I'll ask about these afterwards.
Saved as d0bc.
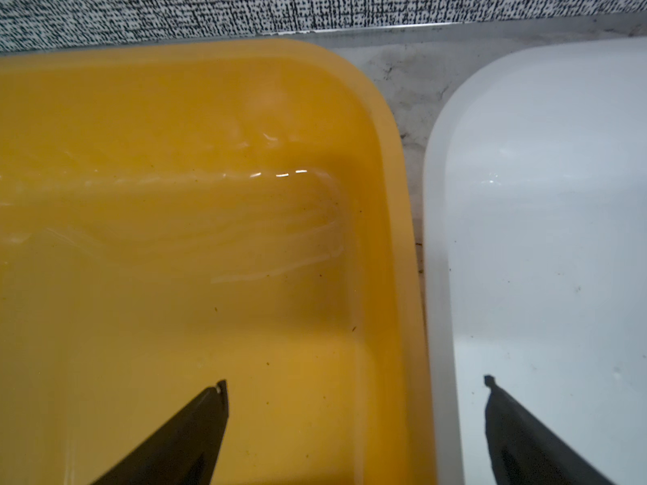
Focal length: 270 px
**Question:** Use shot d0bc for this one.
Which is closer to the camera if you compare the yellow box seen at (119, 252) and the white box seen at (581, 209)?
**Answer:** the white box

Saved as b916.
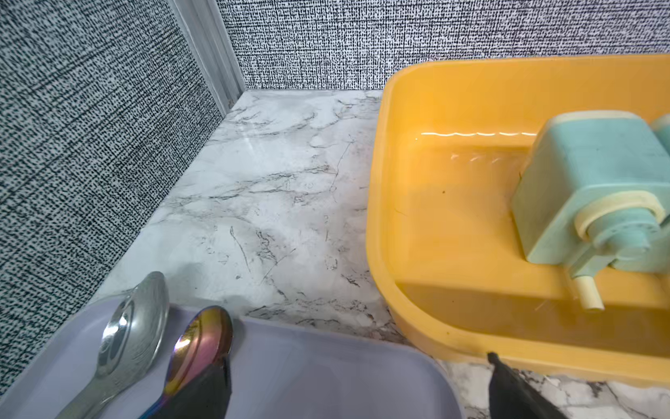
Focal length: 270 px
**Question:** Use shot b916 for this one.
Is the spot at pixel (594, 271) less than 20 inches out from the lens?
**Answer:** yes

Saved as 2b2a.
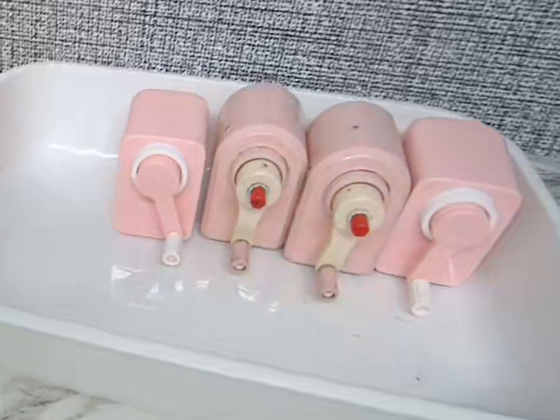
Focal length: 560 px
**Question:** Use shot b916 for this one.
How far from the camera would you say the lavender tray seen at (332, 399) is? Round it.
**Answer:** 6 inches

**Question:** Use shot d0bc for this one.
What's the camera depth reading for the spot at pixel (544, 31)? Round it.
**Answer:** 7 inches

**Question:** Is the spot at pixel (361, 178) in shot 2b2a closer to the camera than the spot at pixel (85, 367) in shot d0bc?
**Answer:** no

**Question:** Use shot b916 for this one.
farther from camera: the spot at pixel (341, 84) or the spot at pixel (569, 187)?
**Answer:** the spot at pixel (341, 84)

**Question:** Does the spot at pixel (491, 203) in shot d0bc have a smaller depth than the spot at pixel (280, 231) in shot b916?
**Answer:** yes

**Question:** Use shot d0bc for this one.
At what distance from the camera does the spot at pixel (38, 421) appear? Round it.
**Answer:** 6 inches

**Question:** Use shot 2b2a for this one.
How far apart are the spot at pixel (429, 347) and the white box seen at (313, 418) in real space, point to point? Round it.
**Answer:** 5 inches

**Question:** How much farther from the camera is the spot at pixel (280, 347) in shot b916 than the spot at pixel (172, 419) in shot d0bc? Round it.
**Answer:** 4 inches

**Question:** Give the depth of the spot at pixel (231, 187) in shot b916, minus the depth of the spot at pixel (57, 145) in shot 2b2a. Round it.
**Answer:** -6 inches

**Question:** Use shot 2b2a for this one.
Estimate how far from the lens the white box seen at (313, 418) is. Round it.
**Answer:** 11 inches

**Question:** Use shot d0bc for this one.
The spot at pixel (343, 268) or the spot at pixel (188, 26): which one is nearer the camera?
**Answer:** the spot at pixel (343, 268)

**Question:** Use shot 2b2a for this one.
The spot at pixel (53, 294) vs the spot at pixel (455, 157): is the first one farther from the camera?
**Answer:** no

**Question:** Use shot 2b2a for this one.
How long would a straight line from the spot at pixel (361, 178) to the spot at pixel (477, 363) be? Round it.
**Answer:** 5 inches

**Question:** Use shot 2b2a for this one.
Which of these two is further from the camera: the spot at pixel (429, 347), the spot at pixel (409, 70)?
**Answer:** the spot at pixel (409, 70)

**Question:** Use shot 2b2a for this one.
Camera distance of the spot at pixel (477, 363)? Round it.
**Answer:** 15 inches

